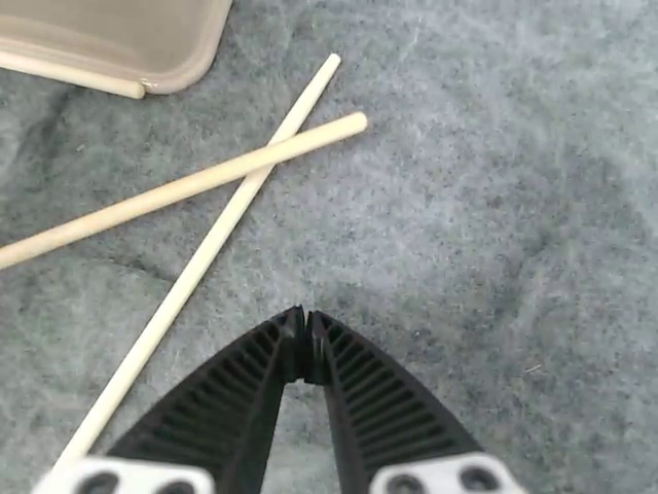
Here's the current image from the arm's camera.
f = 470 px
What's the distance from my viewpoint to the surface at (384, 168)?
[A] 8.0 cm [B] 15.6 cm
B
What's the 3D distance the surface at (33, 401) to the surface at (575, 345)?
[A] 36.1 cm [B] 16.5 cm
B
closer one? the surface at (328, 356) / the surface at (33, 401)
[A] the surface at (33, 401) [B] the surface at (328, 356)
B
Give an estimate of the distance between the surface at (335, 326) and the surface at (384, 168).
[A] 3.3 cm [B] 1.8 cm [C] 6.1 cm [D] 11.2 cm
C
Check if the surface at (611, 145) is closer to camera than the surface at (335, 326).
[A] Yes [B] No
B
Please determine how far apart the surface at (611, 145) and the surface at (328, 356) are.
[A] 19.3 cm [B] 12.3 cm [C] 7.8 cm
B
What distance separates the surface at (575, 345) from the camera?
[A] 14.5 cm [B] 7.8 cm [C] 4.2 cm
A
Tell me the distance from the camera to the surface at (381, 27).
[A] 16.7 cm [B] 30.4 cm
A
